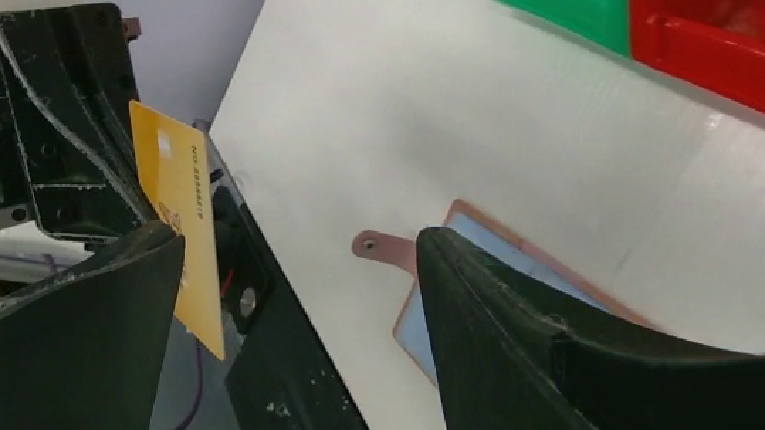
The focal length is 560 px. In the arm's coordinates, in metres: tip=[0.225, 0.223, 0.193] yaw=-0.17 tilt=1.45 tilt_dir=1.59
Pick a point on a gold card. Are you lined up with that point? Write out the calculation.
Gold card: pixel (171, 149)
Where the gripper would land if lowered straight down: (659, 313)
Offset right in the image ≈ -0.043 m
Offset up in the image ≈ 0.037 m
Image right, in the arm's axes = (cos(yaw), sin(yaw)) = (cos(-0.17), sin(-0.17)) = (0.986, -0.169)
Image up, in the arm's axes = (-sin(yaw), cos(yaw)) = (0.169, 0.986)
Move = offset right × image right + offset up × image up = -0.043 × (0.986, -0.169) + 0.037 × (0.169, 0.986) = (-0.036, 0.044) m
Target = tip + move = (0.225, 0.223) + (-0.036, 0.044) = (0.189, 0.267) m
Distance to move = √((-0.036)² + 0.044²) = 0.057 m
Lined up (within 0.02 m)? 0.057 ≥ 0.02, so no
